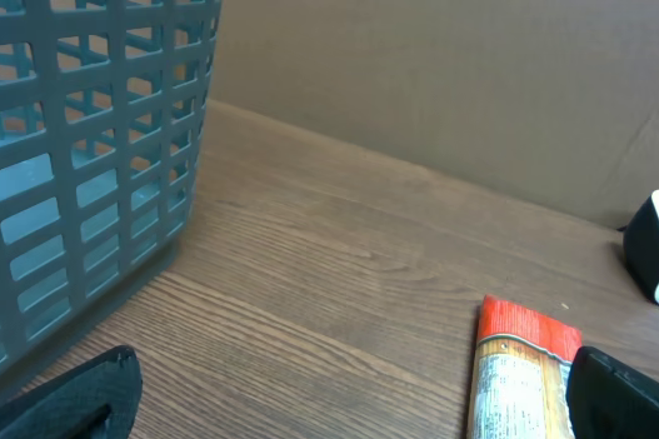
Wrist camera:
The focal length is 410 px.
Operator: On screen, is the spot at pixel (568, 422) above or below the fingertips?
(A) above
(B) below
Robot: B
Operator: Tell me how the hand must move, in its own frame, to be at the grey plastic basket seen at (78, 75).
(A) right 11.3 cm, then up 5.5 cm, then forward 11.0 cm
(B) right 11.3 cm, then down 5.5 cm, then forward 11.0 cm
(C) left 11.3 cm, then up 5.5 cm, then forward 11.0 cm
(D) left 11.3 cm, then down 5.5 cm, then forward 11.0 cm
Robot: C
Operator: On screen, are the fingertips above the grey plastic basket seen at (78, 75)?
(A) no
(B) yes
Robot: A
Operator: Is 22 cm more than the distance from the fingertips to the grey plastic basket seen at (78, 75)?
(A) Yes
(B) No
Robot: A
